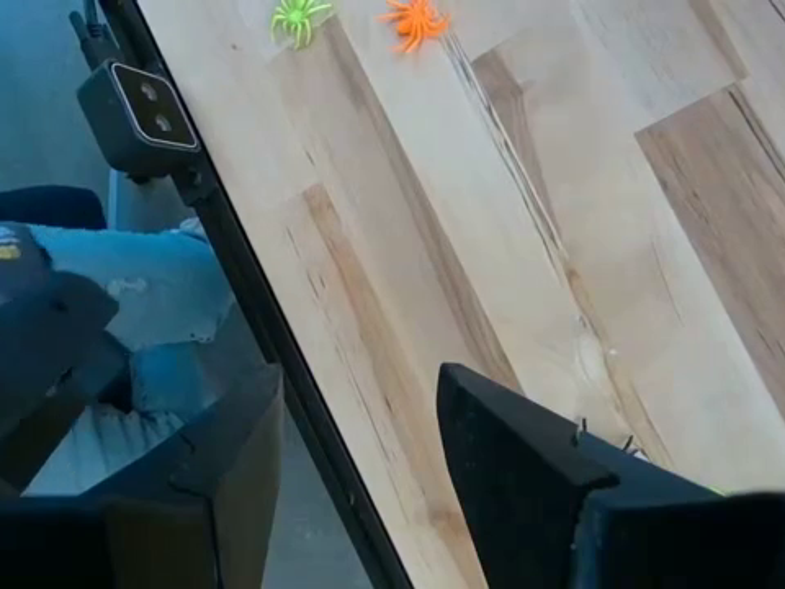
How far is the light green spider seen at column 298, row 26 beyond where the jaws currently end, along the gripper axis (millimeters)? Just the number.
204
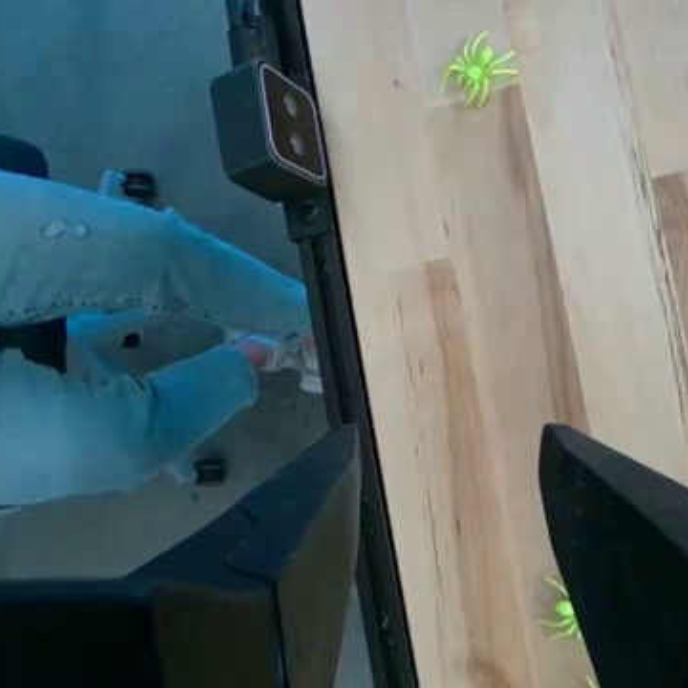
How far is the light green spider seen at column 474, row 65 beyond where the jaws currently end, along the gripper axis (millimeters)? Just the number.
210
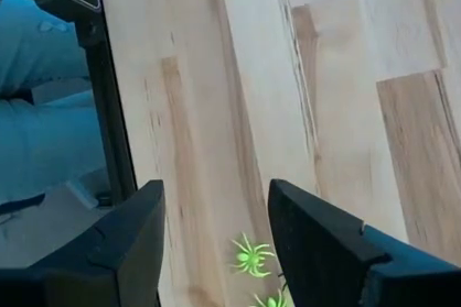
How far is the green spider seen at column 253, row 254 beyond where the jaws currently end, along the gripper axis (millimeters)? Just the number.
118
